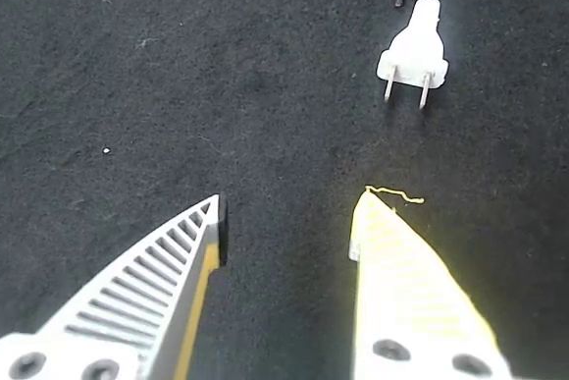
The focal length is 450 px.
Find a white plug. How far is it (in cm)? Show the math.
Pixel: (413, 61)
Endpoints: (394, 38), (445, 73)
Span in the image = √((445 - 394)² + (73 - 38)²) = 62 px
Actual span ≈ 2.3 cm
Distance = focal length × actual span / span in the image = 450 × 2.3 / 62 = 16.7 cm
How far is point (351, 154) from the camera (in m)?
0.166
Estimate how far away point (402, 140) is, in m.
0.166
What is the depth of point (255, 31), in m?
0.189
